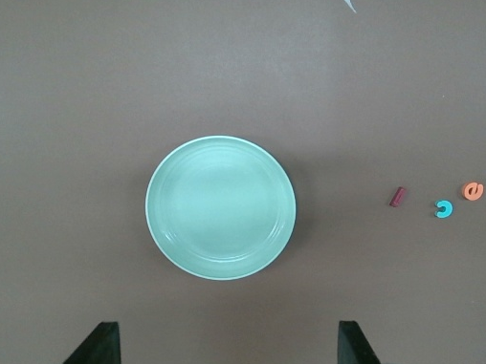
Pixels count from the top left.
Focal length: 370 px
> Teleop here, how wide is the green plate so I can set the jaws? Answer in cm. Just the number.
20
